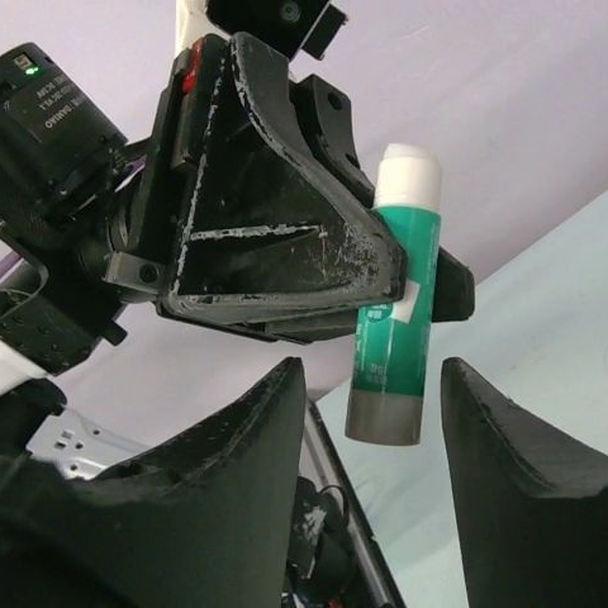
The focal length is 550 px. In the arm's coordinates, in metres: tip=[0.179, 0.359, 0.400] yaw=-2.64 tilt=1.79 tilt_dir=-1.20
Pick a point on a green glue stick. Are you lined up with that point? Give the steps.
Green glue stick: at (385, 404)
Where the gripper would land if it went straight down: (370, 368)
Gap right in the picture: about 0.006 m
Gap up in the picture: about -0.017 m
Picture right, in the arm's axes = (cos(yaw), sin(yaw)) = (cos(-2.64), sin(-2.64)) = (-0.877, -0.481)
Picture up, in the arm's axes = (-sin(yaw), cos(yaw)) = (0.481, -0.877)
Move = gap right * picture right + gap up * picture up = 0.006 * (-0.877, -0.481) + (-0.017) * (0.481, -0.877) = (-0.013, 0.012) m
New position = tip + move = (0.179, 0.359) + (-0.013, 0.012) = (0.166, 0.371) m
Distance to move = sqrt((-0.013)^2 + 0.012^2) = 0.018 m
Lined up (within 0.02 m)? 0.018 < 0.02, so yes
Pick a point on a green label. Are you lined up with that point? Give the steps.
Green label: at (393, 323)
Where the gripper would land if it went straight down: (370, 368)
Gap right in the picture: about 0.015 m
Gap up in the picture: about -0.005 m (measured parallel to the ground, though from here the point appears above the landing spot)
Picture right, in the arm's axes = (cos(yaw), sin(yaw)) = (cos(-2.64), sin(-2.64)) = (-0.877, -0.481)
Picture up, in the arm's axes = (-sin(yaw), cos(yaw)) = (0.481, -0.877)
Move = gap right * picture right + gap up * picture up = 0.015 * (-0.877, -0.481) + (-0.005) * (0.481, -0.877) = (-0.016, -0.003) m
New position = tip + move = (0.179, 0.359) + (-0.016, -0.003) = (0.163, 0.356) m
Distance to move = sqrt((-0.016)^2 + (-0.003)^2) = 0.016 m
Lined up (within 0.02 m)? 0.016 < 0.02, so yes
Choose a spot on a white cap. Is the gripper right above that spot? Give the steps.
White cap: at (411, 171)
Where the gripper would land if it went straight down: (370, 368)
Gap right in the picture: about 0.033 m
Gap up in the picture: about 0.023 m
Picture right, in the arm's axes = (cos(yaw), sin(yaw)) = (cos(-2.64), sin(-2.64)) = (-0.877, -0.481)
Picture up, in the arm's axes = (-sin(yaw), cos(yaw)) = (0.481, -0.877)
Move = gap right * picture right + gap up * picture up = 0.033 * (-0.877, -0.481) + 0.023 * (0.481, -0.877) = (-0.018, -0.036) m
New position = tip + move = (0.179, 0.359) + (-0.018, -0.036) = (0.161, 0.323) m
Distance to move = sqrt((-0.018)^2 + (-0.036)^2) = 0.040 m
Lined up (within 0.02 m)? 0.040 >= 0.02, so no
